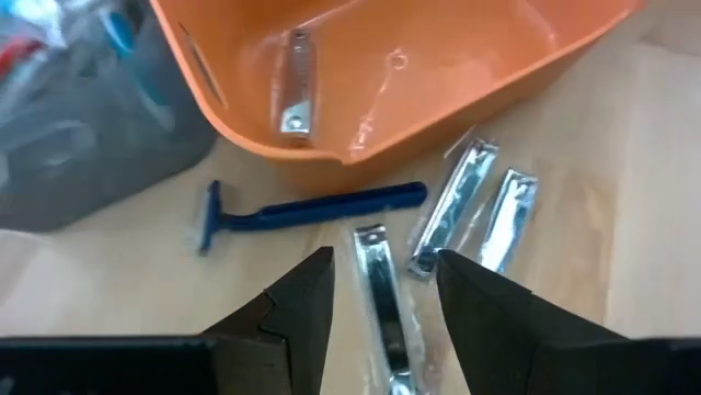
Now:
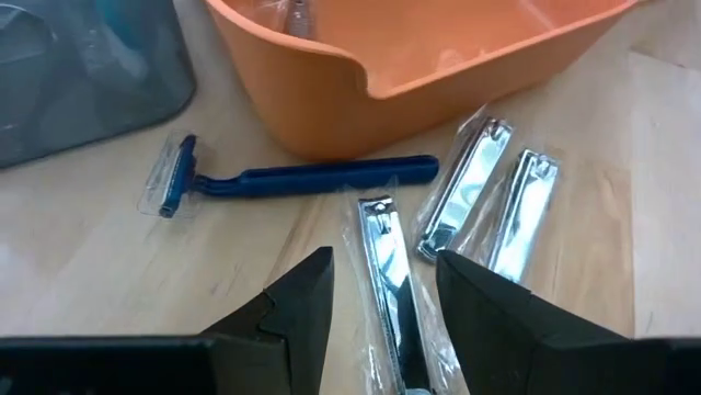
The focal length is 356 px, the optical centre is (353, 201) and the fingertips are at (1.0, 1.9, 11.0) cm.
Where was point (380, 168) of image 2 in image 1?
[375, 198]
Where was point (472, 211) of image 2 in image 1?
[456, 232]
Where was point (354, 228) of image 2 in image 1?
[352, 254]
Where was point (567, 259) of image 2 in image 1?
[545, 270]
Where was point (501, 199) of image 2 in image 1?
[484, 218]
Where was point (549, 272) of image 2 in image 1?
[526, 284]
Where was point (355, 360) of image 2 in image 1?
[353, 364]
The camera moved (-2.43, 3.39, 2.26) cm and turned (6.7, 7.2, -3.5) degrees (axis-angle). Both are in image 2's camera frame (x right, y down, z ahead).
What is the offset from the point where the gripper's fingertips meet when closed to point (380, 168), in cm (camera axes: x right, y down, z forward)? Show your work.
Same point in image 1: (375, 198)
Lens distortion: small
Corrected for the turn = (375, 198) rotated by (-6.7, -7.2, 3.5) degrees = (329, 240)
Disparity in y = 240 - 168 = 72 px
Pixels from centre = 240 - 201 = 39 px
Depth = (focal length * move down - pixels from centre * move ahead) / disparity = (356 * 3.39 - 39 * 2.26) / 72 = (1206.84 - 88.14) / 72 = 1118.7 / 72 = 15.5 cm
Right of the camera = (x - centre x) * depth / focal length = (380 - 353) * 15.5 / 356 = 1.2 cm
Down from the camera = (y - centre y) * depth / focal length = (168 - 201) * 15.5 / 356 = -1.4 cm
From the fingertips = (right, down, depth) - fingertips = (1.2, -1.4, 15.5) - (1.0, 1.9, 11.0) = (0.2, -3.3, 4.5) cm
Between the fingers? no
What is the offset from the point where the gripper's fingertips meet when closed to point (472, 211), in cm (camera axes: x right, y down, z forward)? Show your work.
Same point in image 1: (456, 232)
Lens distortion: small
Corrected for the turn = (456, 232) rotated by (-6.7, -7.2, 3.5) degrees = (407, 278)
Disparity in y = 278 - 211 = 67 px
Pixels from centre = 278 - 201 = 77 px
Depth = (focal length * move down - pixels from centre * move ahead) / disparity = (356 * 3.39 - 77 * 2.26) / 67 = (1206.84 - 174.02) / 67 = 1032.82 / 67 = 15.4 cm
Right of the camera = (x - centre x) * depth / focal length = (472 - 353) * 15.4 / 356 = 5.1 cm
Down from the camera = (y - centre y) * depth / focal length = (211 - 201) * 15.4 / 356 = 0.4 cm
From the fingertips = (right, down, depth) - fingertips = (5.1, 0.4, 15.4) - (1.0, 1.9, 11.0) = (4.1, -1.5, 4.4) cm
Between the fingers? no
